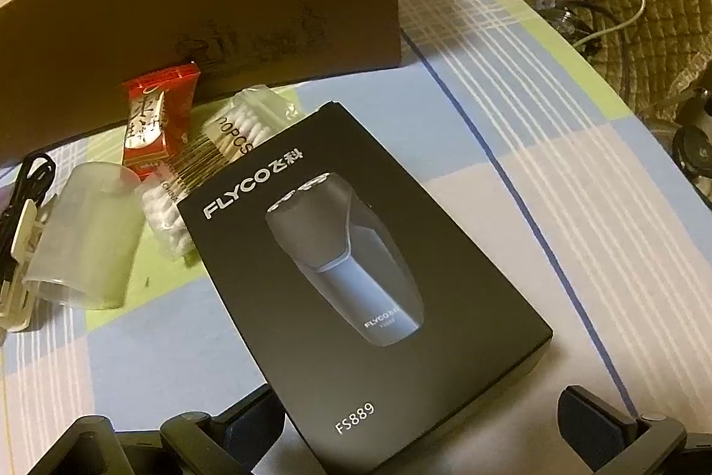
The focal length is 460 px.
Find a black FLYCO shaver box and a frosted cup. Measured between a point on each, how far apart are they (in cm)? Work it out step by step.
Black FLYCO shaver box: at (359, 297), depth ~ 13.2 cm
Frosted cup: at (88, 235), depth ~ 18.8 cm
Difference across the image ~ 15.2 cm
Depth difference = 18.8 - 13.2 = 5.6 cm
Straight-line distance = sqrt(difference across the image**2 + depth difference**2) = sqrt(15.2**2 + 5.6**2) = 16.2 cm
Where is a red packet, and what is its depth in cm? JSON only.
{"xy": [158, 116], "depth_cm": 20.4}
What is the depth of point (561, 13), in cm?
69.2
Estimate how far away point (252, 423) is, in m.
0.11
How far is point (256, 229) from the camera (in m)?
0.15
